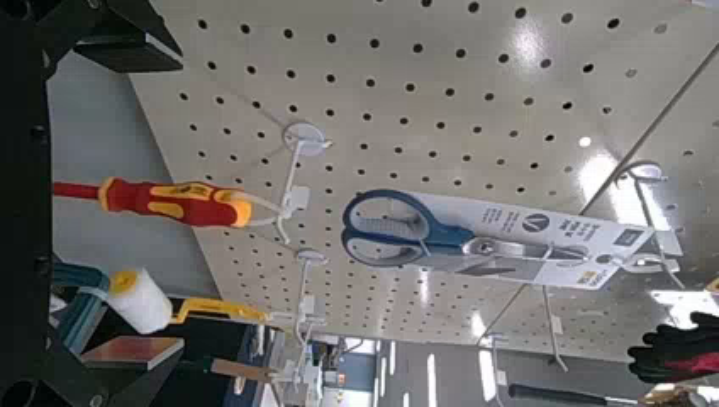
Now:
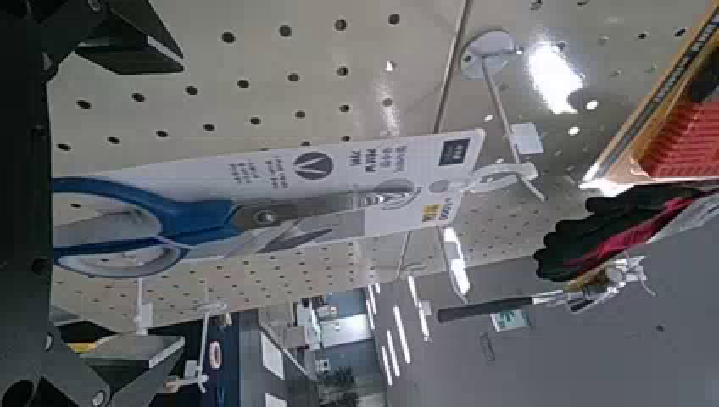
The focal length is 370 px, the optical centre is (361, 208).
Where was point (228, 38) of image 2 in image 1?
[476, 129]
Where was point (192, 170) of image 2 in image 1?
[464, 206]
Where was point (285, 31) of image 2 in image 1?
[513, 133]
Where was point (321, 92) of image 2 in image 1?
[512, 175]
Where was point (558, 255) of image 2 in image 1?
[660, 354]
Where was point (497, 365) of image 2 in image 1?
out of view
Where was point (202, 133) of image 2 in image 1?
[418, 181]
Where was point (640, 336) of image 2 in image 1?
out of view
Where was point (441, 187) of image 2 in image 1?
[605, 259]
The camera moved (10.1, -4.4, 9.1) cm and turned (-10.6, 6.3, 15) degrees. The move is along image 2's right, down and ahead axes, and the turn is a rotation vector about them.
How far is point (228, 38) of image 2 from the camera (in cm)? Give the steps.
Same point in image 1: (476, 129)
Lens distortion: small
Without the rotation = (476, 129) rotated by (10.6, -6.3, -15) degrees = (405, 34)
Shift in x = 405 - 228 = 177 px
Pixels from centre = 405 - 361 = 44 px
Depth = (focal length · move right - pixels from centre · move ahead) / shift = (370 · 10.1 - 44 · 9.1) / 177 = (3737 - 400.4) / 177 = 3336.6 / 177 = 18.9 cm
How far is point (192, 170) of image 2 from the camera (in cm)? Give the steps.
Same point in image 1: (464, 206)
Lens distortion: small
Without the rotation = (464, 206) rotated by (10.6, -6.3, -15) degrees = (411, 117)
Shift in x = 411 - 192 = 219 px
Pixels from centre = 411 - 361 = 50 px
Depth = (focal length · move right - pixels from centre · move ahead) / shift = (370 · 10.1 - 50 · 9.1) / 219 = (3737 - 455) / 219 = 3282 / 219 = 15.0 cm
